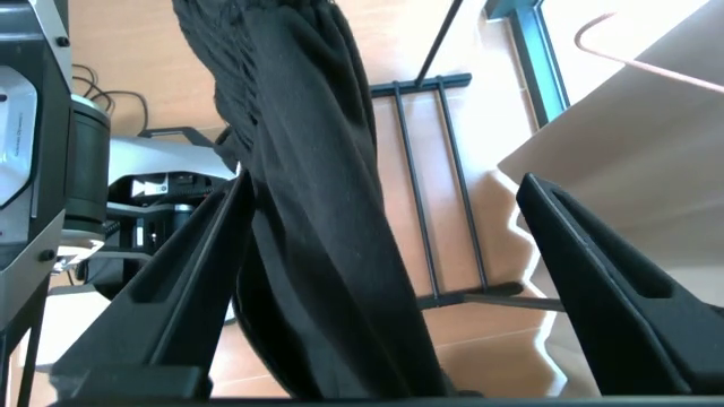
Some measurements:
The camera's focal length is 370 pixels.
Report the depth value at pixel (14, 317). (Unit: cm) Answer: It's about 28.6 cm away.
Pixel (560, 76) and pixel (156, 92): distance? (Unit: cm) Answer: approx 140.5 cm
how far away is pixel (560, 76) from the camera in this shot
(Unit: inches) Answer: Its depth is about 48.9 in.
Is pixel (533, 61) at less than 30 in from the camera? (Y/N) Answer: N
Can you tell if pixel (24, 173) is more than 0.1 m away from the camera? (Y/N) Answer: Y
